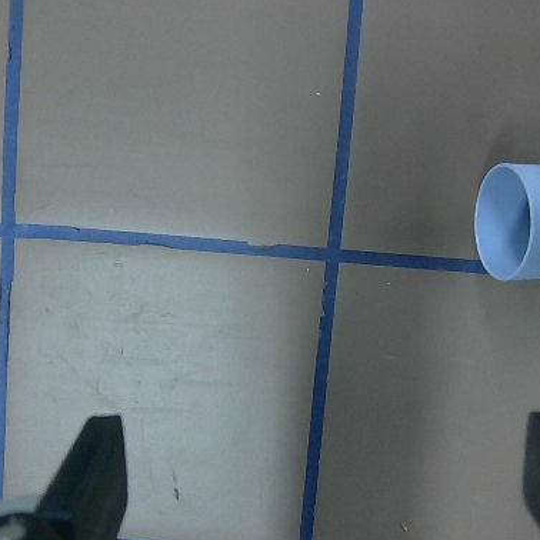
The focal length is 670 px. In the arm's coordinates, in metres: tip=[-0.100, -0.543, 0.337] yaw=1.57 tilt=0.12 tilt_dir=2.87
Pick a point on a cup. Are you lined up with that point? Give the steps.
Cup: at (539, 232)
Spot straight below the gripper: (287, 279)
Error right in the image ~ 0.153 m
Error up in the image ~ 0.035 m
Image right, in the arm's axes = (cos(yaw), sin(yaw)) = (cos(1.57), sin(1.57)) = (0.001, 1.000)
Image up, in the arm's axes = (-sin(yaw), cos(yaw)) = (-1.000, 0.001)
Move = error right * image right + error up * image up = 0.153 * (0.001, 1.000) + 0.035 * (-1.000, 0.001) = (-0.035, 0.153) m
Goal = tip + move = (-0.100, -0.543) + (-0.035, 0.153) = (-0.135, -0.390) m
Distance to move = sqrt((-0.035)**2 + 0.153**2) = 0.157 m
Lined up (within 0.02 m)? 0.157 >= 0.02, so no
